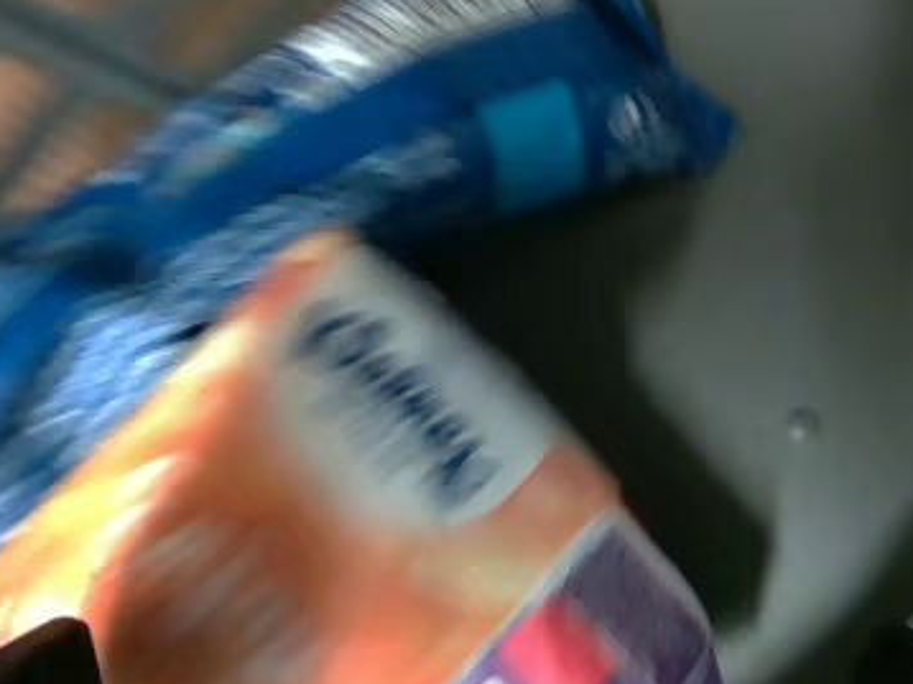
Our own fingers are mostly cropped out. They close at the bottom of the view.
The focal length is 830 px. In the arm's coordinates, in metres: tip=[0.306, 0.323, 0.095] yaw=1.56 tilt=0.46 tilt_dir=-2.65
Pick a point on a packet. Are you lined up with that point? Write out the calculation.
Packet: at (401, 636)
Where the gripper would land: (476, 640)
Error right in the picture ≈ -0.009 m
Error up in the picture ≈ 0.000 m
Picture right, in the arm's axes = (cos(yaw), sin(yaw)) = (cos(1.56), sin(1.56)) = (0.011, 1.000)
Picture up, in the arm's axes = (-sin(yaw), cos(yaw)) = (-1.000, 0.011)
Move = error right * picture right + error up * picture up = -0.009 * (0.011, 1.000) + 0.000 * (-1.000, 0.011) = (0.000, -0.009) m
Target = tip + move = (0.306, 0.323) + (0.000, -0.009) = (0.306, 0.314) m
Length of the move = sqrt(0.000^2 + (-0.009)^2) = 0.009 m
Lined up (within 0.02 m)? 0.009 < 0.02, so yes
